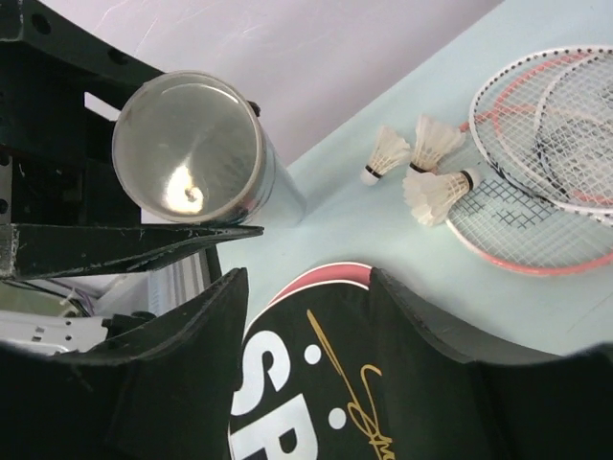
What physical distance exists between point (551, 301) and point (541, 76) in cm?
30.0

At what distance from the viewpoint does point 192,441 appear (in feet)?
0.26

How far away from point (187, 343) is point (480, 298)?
1.205ft

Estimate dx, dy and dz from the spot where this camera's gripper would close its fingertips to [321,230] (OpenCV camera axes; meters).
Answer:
(0.006, -0.014, 0.396)

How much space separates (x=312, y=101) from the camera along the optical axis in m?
0.64

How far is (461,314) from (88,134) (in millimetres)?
366

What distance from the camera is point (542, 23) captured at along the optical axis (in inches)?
20.15

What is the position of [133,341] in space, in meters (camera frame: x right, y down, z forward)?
(-0.038, 0.023, 0.072)

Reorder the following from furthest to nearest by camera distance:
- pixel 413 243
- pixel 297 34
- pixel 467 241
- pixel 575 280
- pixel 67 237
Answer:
pixel 297 34 → pixel 413 243 → pixel 467 241 → pixel 575 280 → pixel 67 237

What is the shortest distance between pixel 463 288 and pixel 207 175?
32.0cm

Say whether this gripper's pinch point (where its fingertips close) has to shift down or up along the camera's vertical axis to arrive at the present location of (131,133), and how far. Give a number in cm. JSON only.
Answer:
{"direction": "up", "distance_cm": 6.0}

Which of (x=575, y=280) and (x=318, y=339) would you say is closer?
(x=575, y=280)

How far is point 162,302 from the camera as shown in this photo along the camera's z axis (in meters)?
0.64

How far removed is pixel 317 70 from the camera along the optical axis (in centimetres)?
60.7

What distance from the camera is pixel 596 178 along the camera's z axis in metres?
0.37

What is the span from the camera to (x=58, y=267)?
0.15 metres

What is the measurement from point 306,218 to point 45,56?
43.9cm

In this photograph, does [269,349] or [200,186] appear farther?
[269,349]

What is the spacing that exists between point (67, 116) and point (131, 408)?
0.572 feet

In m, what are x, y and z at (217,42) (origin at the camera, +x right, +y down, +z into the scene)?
(-0.149, -0.274, 0.530)

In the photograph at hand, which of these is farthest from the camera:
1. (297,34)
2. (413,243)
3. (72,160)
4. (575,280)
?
(297,34)

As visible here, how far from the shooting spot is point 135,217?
0.746 ft

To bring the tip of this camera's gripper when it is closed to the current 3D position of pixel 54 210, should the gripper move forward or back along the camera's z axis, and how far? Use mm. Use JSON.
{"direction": "forward", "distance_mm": 28}

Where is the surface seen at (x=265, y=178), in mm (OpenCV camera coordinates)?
(-25, -24, 176)

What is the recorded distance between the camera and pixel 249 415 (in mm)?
414

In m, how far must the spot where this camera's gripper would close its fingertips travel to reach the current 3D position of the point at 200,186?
0.07

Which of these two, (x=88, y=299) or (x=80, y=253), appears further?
(x=88, y=299)
